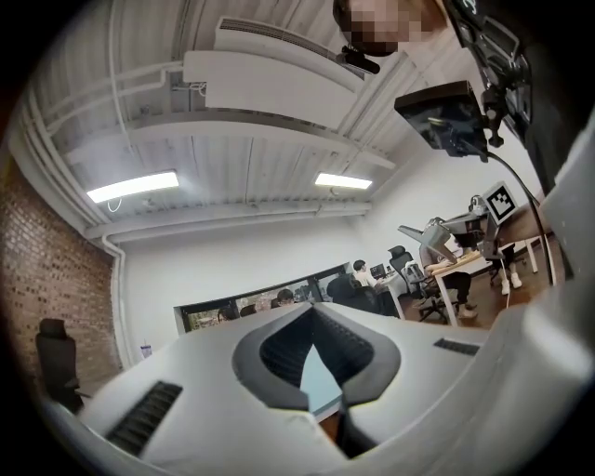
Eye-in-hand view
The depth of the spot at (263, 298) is 2.30 m.
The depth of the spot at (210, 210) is 1.81 m.
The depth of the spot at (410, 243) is 2.37 m.
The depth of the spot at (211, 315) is 1.91 m.
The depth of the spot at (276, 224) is 2.83 m.
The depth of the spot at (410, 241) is 2.37 m.
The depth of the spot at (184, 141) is 1.10 m.
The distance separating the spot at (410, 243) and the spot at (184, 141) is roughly 3.88 m.
